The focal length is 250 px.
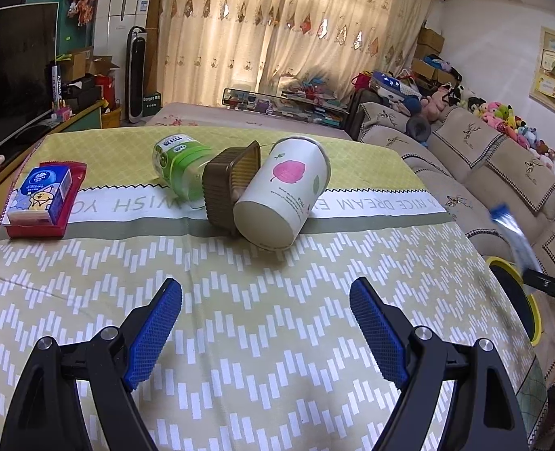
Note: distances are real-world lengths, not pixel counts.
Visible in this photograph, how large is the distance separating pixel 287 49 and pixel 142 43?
1.479 m

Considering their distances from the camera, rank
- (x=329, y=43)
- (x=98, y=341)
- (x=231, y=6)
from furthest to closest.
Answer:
(x=329, y=43), (x=231, y=6), (x=98, y=341)

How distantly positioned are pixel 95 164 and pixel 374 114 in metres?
2.077

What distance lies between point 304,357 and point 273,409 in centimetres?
4.1

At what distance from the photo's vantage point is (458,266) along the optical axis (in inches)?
10.08

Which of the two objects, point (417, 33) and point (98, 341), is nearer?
point (98, 341)

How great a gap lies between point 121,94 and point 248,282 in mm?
2353

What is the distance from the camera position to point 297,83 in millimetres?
2378

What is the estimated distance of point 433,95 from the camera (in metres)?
1.832

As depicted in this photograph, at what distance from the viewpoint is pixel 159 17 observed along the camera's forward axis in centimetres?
162.8

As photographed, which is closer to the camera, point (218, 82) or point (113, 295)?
point (113, 295)

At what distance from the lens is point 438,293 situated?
0.212 m

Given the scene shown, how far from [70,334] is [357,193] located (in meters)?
0.332

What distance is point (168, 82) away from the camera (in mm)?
2140

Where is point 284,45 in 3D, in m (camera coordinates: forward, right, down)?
(2.115, 0.108, -1.890)

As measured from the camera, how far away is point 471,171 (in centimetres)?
137.4

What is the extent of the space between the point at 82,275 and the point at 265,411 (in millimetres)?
156

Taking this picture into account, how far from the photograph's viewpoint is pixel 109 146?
0.802ft

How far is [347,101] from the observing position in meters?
2.406

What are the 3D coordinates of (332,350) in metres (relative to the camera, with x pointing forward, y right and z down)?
(0.151, 0.038, 0.085)

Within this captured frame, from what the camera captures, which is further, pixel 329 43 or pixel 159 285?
pixel 329 43

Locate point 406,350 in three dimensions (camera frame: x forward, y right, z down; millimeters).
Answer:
(65, 42, 40)

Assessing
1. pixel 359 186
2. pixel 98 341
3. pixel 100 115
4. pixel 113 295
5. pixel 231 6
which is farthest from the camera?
pixel 231 6
